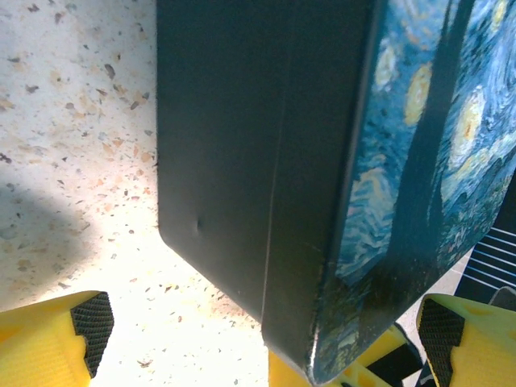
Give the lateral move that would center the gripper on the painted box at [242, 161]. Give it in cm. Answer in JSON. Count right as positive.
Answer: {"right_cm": -0.5}
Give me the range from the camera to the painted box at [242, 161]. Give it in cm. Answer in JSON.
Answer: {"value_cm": 7.2}
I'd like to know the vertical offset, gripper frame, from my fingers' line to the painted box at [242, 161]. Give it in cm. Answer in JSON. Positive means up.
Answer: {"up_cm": 4.7}
